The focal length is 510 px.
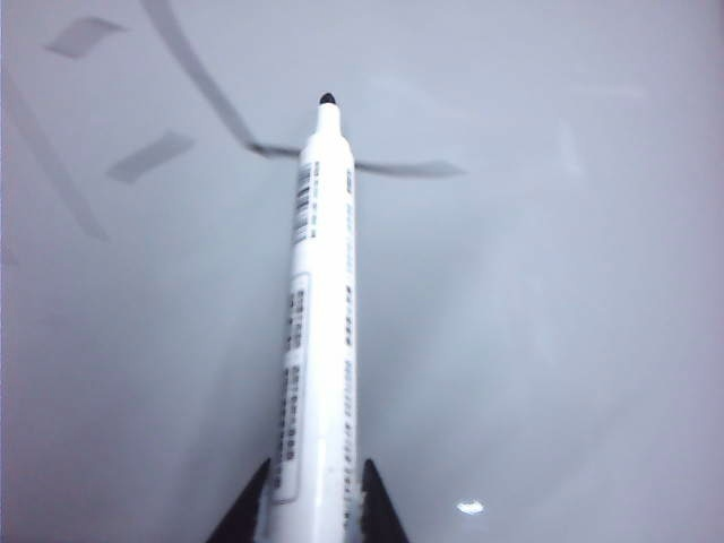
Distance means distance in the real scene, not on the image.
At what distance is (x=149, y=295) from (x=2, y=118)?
0.295ft

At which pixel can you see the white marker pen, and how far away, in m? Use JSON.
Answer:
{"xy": [319, 318], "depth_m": 0.104}

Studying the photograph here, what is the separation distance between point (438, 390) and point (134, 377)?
159mm

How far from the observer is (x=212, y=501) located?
0.301 metres

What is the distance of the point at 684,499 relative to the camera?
0.696 feet

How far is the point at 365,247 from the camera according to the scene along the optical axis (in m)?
0.189

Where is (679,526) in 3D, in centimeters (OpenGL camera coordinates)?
(13.4, -11.0, -22.1)

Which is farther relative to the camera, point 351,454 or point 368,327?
point 368,327

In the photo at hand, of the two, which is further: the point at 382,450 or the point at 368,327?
the point at 382,450

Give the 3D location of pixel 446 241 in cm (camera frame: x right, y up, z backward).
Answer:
(2.7, 1.0, -17.9)

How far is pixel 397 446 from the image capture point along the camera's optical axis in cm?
24.2

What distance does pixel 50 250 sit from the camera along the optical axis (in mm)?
234

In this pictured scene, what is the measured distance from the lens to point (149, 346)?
251 millimetres

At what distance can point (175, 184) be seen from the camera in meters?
0.198

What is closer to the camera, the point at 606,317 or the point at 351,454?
the point at 351,454

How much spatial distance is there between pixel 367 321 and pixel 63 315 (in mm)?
158

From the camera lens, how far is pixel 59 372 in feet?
0.927
